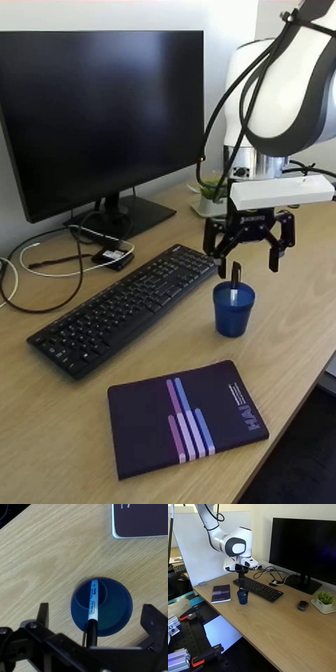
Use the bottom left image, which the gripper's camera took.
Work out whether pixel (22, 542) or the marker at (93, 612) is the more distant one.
pixel (22, 542)

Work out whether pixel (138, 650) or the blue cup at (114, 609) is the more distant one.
the blue cup at (114, 609)

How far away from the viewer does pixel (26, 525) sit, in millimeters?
about 265mm

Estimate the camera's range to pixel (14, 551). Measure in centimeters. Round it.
about 27cm

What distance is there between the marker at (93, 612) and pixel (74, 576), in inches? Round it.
about 4in

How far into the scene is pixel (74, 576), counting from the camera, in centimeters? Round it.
about 29cm

